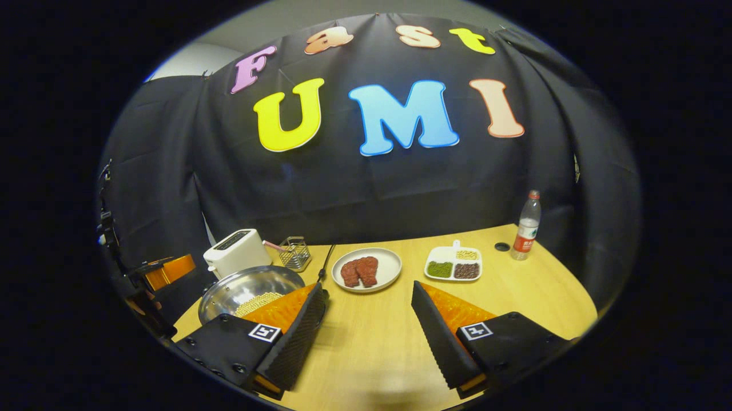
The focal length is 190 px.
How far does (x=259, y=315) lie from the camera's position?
0.083 meters

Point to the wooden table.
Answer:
(514, 297)

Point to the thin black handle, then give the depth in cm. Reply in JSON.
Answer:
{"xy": [322, 270], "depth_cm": 51.5}

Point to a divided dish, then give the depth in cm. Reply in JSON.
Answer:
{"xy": [454, 263], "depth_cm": 45.9}

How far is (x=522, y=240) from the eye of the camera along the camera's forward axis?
370 millimetres

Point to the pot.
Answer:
(251, 282)

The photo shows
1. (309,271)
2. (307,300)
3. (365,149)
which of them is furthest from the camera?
(365,149)

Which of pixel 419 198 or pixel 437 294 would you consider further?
pixel 419 198

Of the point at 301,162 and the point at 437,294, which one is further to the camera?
the point at 301,162

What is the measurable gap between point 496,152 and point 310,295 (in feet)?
2.451

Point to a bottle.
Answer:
[526, 225]

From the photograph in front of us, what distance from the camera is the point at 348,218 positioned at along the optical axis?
721 millimetres

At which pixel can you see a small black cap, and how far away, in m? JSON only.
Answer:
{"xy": [502, 246], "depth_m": 0.484}

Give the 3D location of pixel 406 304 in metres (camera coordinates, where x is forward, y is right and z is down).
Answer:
(0.372, 0.091, 0.252)

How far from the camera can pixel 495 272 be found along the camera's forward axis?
38.6 cm

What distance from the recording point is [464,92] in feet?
1.619

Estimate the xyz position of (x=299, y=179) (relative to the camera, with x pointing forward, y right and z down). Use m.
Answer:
(0.694, -0.270, -0.137)

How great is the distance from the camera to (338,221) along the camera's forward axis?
73.0 centimetres

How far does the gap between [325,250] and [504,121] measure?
925mm

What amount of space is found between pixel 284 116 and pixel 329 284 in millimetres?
740

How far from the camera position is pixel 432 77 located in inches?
19.61

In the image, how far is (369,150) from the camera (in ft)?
2.045

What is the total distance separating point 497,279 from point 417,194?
425 millimetres
